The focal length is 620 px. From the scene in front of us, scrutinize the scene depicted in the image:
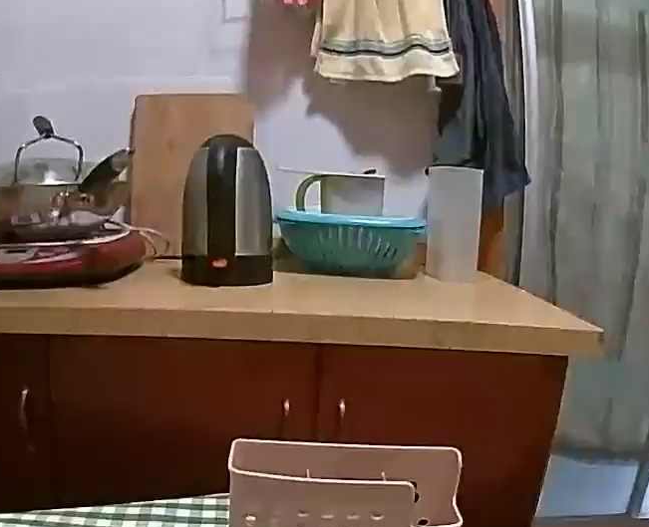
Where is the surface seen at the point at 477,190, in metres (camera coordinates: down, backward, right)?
(-0.141, -1.132, 0.290)

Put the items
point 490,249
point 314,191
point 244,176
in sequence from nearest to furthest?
1. point 244,176
2. point 314,191
3. point 490,249

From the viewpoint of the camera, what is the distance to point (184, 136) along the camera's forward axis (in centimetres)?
126.2

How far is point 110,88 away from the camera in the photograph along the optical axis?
1.266 m

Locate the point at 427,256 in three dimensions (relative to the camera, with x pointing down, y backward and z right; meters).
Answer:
(-0.018, -1.197, 0.202)

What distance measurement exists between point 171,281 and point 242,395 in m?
0.252

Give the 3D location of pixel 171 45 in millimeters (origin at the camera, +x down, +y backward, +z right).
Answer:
(-490, -1273, -308)

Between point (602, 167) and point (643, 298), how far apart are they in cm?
39.9

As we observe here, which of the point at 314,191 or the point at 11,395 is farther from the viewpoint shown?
the point at 314,191

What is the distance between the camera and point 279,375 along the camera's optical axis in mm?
797

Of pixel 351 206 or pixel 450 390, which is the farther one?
pixel 351 206

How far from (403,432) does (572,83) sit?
1.281 metres

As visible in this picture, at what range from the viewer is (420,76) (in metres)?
1.335

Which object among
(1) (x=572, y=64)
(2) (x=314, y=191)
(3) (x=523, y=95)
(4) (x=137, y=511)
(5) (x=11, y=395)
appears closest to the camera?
(4) (x=137, y=511)

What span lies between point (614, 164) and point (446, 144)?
2.402ft

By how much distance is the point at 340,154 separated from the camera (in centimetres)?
133.7

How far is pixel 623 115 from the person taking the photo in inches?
65.50

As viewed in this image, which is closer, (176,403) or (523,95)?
(176,403)

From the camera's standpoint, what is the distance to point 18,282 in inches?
33.73

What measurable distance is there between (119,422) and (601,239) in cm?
146.3

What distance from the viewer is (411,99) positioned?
133.9 centimetres

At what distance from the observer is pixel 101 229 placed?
1.012 metres

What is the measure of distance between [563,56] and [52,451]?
1.645 m
